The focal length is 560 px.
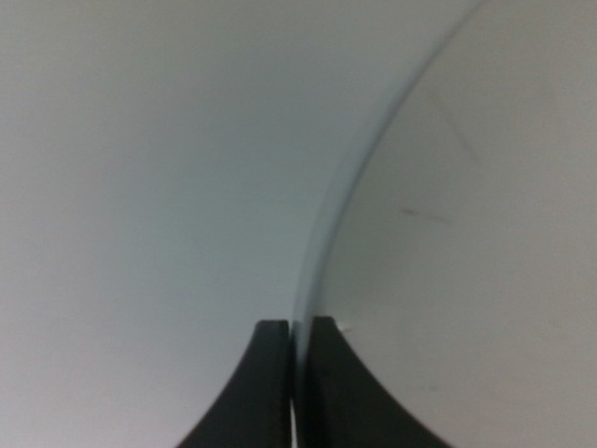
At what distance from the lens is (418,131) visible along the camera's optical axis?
0.136m

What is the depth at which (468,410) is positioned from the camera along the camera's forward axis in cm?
15.6

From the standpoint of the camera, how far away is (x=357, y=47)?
0.210m

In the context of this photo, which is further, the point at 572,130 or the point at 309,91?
the point at 309,91

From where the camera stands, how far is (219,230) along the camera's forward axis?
0.228 metres

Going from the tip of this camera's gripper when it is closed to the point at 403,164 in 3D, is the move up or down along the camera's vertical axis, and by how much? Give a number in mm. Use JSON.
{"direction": "up", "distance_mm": 44}

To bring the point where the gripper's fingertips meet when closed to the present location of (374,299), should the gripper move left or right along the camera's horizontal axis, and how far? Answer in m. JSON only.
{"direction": "right", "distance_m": 0.020}

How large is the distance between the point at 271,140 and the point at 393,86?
1.97 inches

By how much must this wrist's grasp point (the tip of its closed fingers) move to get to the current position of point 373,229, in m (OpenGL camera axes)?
(0.019, 0.028, -0.022)

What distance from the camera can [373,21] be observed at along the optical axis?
20.9 centimetres

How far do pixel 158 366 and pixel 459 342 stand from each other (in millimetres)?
142

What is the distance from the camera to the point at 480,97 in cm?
13.5

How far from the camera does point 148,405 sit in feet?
0.830

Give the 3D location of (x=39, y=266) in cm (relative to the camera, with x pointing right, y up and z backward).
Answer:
(-10.7, -1.8, -23.0)

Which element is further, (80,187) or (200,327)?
(200,327)

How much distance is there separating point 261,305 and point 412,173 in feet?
0.383

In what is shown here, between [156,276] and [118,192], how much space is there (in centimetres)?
3.8

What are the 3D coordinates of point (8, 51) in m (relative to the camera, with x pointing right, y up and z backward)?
(-0.107, 0.064, -0.205)

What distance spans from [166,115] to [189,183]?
2.8cm

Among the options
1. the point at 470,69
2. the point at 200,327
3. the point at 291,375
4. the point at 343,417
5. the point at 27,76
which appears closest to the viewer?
the point at 343,417

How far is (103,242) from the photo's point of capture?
0.741 ft

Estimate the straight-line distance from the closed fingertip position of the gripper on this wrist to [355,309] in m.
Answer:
0.029

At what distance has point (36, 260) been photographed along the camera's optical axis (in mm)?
229

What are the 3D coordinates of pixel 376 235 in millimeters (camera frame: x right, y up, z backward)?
(19, -3, -141)

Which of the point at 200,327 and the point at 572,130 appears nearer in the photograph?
the point at 572,130

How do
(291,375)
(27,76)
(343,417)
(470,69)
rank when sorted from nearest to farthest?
(343,417), (291,375), (470,69), (27,76)

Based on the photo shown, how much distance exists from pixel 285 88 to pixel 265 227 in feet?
0.180
